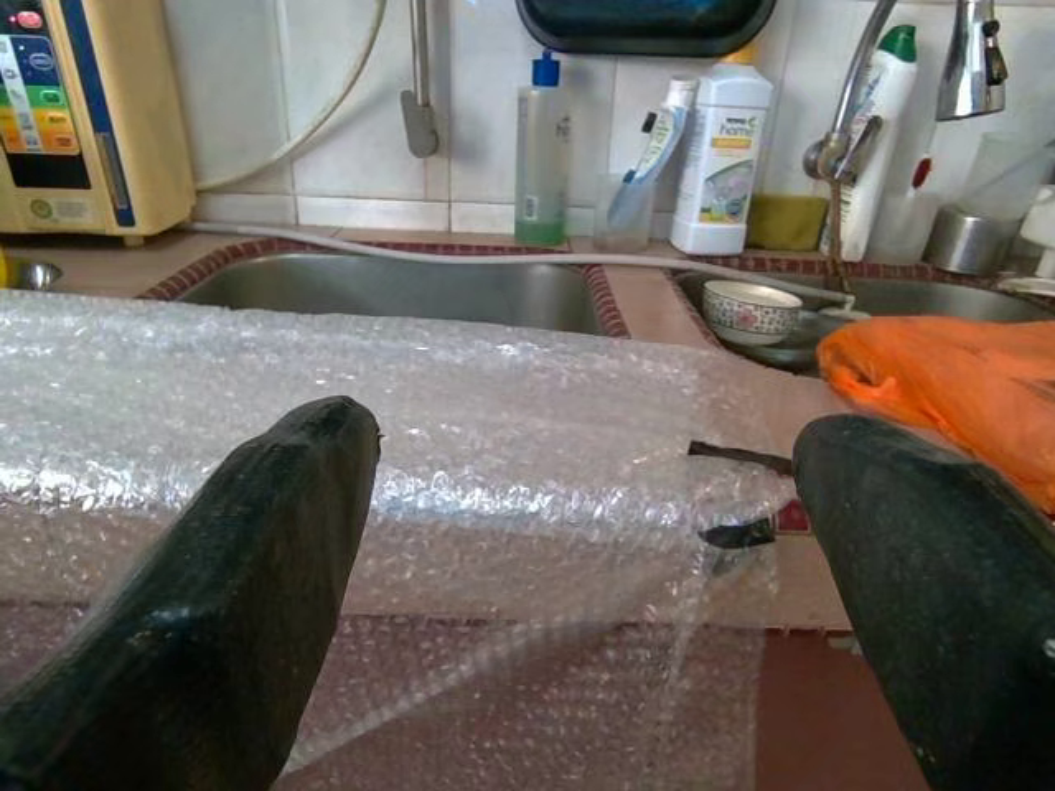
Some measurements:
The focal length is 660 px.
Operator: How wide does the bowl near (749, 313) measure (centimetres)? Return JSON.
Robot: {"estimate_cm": 9.2}
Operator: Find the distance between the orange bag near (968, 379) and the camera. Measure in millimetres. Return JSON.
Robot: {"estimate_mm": 391}
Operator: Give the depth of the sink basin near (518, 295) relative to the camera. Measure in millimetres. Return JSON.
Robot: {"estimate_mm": 767}
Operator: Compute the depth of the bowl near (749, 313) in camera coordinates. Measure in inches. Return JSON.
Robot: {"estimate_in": 26.2}
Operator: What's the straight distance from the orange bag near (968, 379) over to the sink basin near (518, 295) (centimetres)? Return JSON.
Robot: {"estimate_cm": 47.5}
